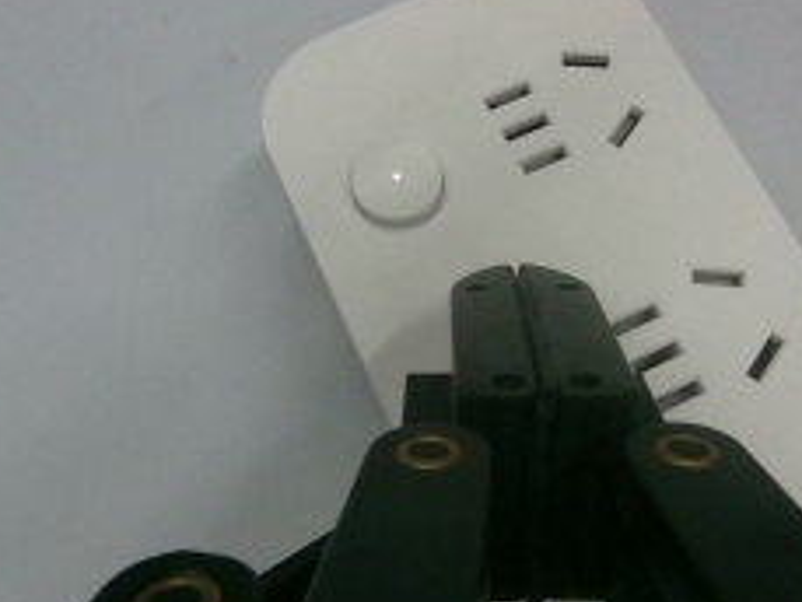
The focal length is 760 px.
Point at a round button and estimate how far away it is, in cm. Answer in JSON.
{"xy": [397, 183], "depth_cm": 11.7}
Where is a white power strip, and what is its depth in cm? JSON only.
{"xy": [495, 134], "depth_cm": 12.0}
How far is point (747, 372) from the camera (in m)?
0.109
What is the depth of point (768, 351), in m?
0.110
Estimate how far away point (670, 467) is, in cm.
7.1
